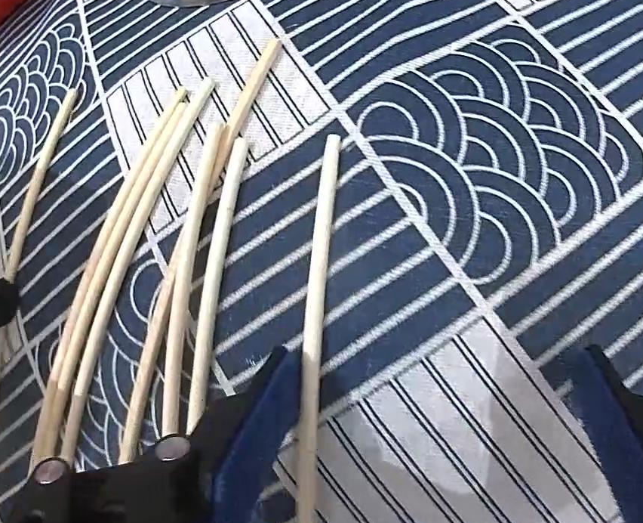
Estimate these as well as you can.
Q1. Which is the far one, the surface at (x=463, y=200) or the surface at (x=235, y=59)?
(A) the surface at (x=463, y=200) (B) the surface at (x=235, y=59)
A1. B

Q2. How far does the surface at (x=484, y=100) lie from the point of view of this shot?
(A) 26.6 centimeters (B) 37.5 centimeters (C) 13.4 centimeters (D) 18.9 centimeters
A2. C

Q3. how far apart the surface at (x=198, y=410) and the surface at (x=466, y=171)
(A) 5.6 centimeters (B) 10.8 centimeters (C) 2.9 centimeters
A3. B

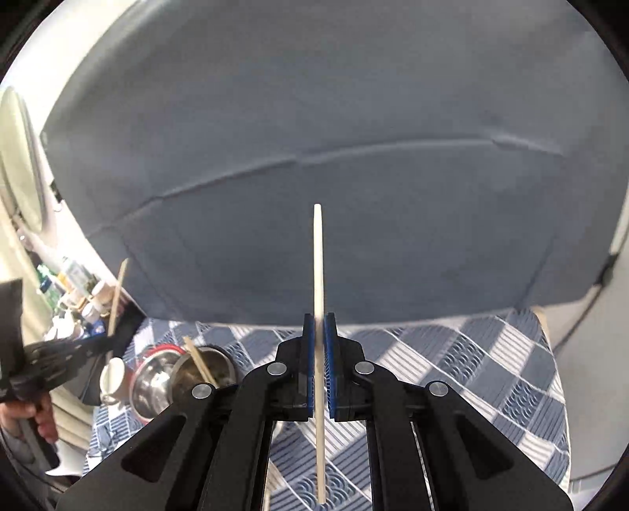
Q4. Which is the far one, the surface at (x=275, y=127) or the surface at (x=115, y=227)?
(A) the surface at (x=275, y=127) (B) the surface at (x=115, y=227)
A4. B

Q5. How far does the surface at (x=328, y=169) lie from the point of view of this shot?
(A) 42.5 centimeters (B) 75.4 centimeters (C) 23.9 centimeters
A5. C

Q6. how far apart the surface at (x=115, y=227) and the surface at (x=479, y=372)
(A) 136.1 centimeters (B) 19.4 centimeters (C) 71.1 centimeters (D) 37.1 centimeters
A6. C

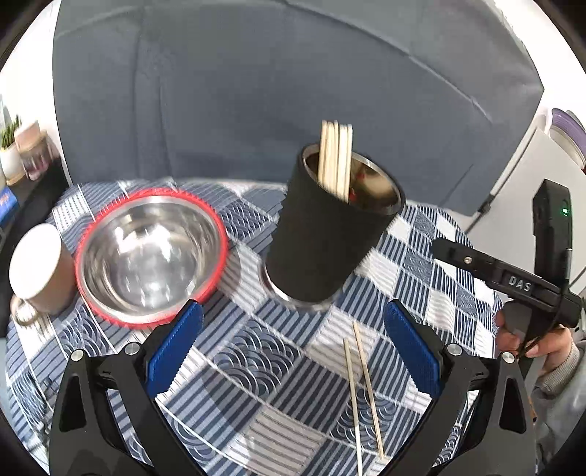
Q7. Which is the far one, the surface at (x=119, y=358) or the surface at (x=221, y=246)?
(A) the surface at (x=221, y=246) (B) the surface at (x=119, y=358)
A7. A

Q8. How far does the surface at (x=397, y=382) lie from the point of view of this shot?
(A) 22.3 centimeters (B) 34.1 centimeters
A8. A

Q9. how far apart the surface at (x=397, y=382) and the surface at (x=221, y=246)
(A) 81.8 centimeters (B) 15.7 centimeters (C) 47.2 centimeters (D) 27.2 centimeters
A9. D

